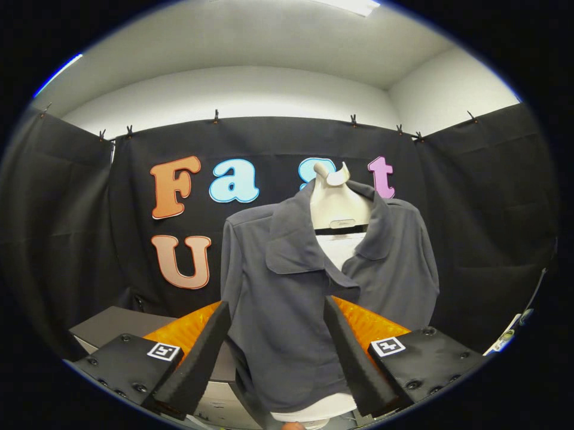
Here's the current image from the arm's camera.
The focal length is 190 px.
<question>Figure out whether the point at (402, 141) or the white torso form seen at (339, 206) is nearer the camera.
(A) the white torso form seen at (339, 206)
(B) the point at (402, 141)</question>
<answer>(A) the white torso form seen at (339, 206)</answer>
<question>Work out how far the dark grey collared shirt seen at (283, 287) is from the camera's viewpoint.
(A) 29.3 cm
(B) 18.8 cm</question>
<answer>(A) 29.3 cm</answer>
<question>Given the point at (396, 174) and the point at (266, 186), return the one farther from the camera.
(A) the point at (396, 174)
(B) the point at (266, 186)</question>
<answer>(A) the point at (396, 174)</answer>
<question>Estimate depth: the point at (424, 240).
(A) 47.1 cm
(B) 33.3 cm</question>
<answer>(B) 33.3 cm</answer>
